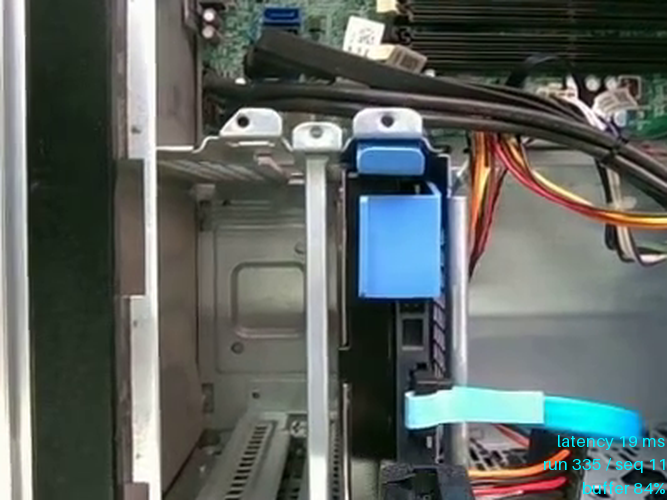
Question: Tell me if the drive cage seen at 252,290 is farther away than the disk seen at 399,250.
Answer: yes

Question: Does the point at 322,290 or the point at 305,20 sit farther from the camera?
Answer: the point at 305,20

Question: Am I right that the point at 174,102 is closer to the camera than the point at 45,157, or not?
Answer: no

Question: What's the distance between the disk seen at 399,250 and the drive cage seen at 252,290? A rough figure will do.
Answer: 17 cm

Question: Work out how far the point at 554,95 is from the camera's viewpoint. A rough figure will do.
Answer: 28 cm

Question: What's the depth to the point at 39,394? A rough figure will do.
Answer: 15 cm

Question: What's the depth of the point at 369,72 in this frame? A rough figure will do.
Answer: 24 cm

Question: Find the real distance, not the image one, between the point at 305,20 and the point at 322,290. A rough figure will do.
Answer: 18 cm

